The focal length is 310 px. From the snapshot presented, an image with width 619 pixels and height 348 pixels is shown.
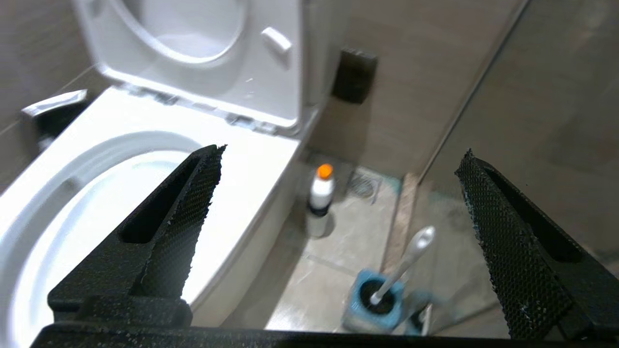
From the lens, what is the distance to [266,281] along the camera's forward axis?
0.827 metres

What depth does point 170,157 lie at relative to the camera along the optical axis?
0.616 m

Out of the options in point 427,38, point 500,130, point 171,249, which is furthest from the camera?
point 500,130

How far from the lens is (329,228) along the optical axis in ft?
3.044

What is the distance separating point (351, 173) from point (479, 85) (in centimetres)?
47.7

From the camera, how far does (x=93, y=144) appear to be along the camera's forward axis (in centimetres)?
53.9

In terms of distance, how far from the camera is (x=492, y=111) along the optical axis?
2.318 feet

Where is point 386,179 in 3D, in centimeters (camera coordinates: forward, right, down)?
(104.7, 24.7, 1.5)

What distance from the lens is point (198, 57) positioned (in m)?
0.510

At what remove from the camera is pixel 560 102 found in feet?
2.108

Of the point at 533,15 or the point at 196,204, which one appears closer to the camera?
the point at 196,204

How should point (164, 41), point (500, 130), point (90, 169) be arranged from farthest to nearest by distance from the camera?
point (500, 130) > point (90, 169) > point (164, 41)

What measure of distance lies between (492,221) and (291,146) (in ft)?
1.575

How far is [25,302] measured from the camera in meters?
0.450

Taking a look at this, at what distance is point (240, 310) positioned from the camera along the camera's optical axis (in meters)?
0.782

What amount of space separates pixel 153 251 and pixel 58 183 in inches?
23.03

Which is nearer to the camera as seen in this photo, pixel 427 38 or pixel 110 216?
pixel 110 216

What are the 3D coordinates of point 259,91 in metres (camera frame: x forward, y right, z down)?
(0.509, -0.086, -0.135)

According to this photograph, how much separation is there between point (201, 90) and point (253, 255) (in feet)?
1.269

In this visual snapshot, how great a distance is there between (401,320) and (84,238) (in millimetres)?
624

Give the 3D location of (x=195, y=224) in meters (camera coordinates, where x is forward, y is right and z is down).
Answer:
(0.098, -0.037, 0.015)

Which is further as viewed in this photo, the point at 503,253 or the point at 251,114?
the point at 251,114

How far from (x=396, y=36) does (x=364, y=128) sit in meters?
0.291
